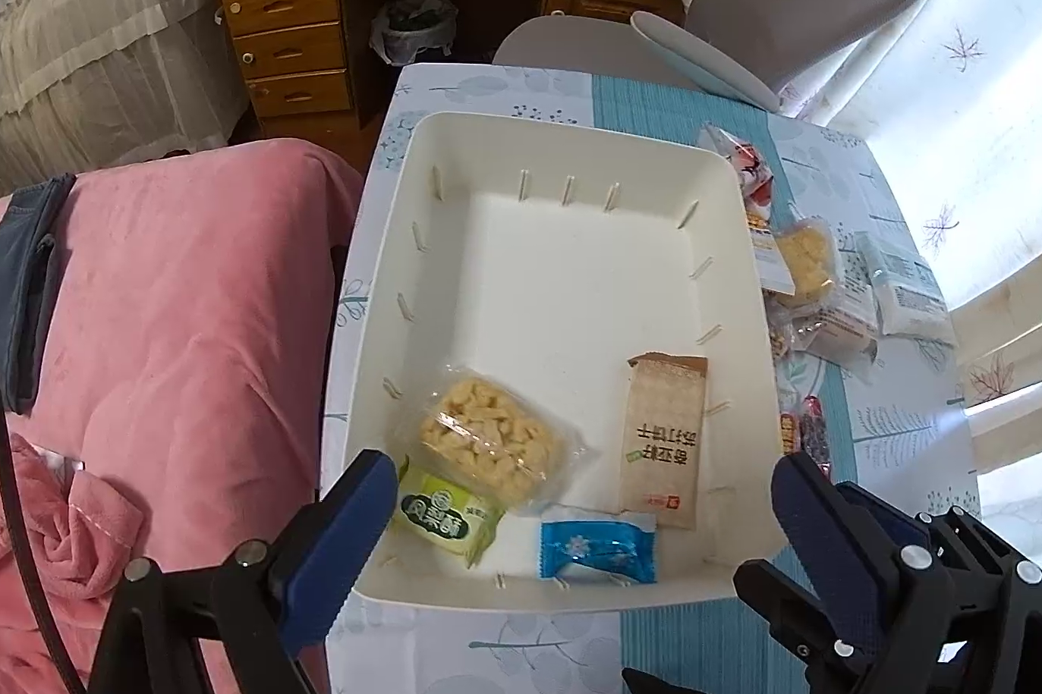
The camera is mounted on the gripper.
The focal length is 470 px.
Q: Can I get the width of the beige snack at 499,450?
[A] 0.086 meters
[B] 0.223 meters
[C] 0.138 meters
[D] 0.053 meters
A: [A]
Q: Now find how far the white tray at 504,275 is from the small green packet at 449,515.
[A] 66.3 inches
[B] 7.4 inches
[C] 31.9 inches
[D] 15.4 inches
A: [B]
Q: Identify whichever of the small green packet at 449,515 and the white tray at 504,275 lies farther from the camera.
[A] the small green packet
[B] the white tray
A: [B]
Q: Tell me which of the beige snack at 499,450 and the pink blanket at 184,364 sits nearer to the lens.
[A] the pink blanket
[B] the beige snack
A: [B]
